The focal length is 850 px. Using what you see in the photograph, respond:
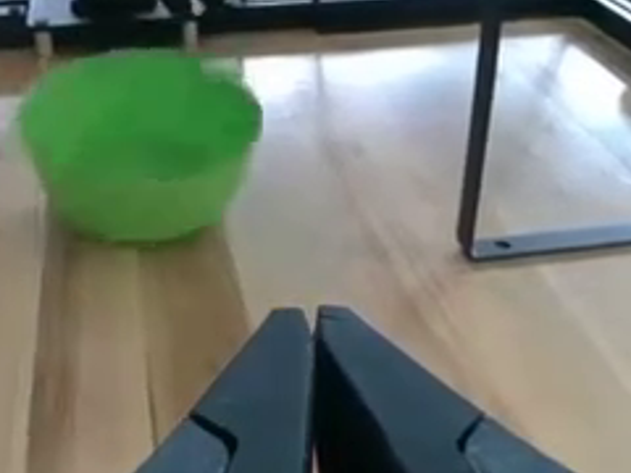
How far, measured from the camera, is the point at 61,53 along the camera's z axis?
599 millimetres

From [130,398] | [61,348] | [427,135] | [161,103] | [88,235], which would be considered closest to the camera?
[130,398]

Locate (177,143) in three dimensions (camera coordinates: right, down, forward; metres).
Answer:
(-0.076, -0.051, 0.463)

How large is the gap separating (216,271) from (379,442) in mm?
318

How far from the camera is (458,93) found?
55.7 cm

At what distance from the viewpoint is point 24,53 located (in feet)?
1.967

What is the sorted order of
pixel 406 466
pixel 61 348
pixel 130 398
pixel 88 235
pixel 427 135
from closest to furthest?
1. pixel 406 466
2. pixel 130 398
3. pixel 61 348
4. pixel 88 235
5. pixel 427 135

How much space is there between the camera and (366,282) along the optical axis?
384 mm

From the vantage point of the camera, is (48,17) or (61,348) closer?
(61,348)

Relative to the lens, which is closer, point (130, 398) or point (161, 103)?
point (130, 398)

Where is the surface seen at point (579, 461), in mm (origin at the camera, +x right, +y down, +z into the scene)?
(89, 76, 304)

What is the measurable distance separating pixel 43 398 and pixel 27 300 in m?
0.062

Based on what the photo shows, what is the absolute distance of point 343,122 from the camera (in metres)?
0.520

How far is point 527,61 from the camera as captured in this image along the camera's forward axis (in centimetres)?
60.6

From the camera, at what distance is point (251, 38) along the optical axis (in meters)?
0.637

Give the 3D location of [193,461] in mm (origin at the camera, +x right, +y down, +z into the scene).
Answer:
(-10, 17, 67)

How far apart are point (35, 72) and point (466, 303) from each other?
35.5 centimetres

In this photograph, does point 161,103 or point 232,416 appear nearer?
point 232,416

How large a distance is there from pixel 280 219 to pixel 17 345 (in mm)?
145

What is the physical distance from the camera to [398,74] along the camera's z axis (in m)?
0.579

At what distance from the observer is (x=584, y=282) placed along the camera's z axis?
0.390m

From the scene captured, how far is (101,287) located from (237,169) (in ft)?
0.268

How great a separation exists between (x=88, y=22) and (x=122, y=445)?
38.9cm
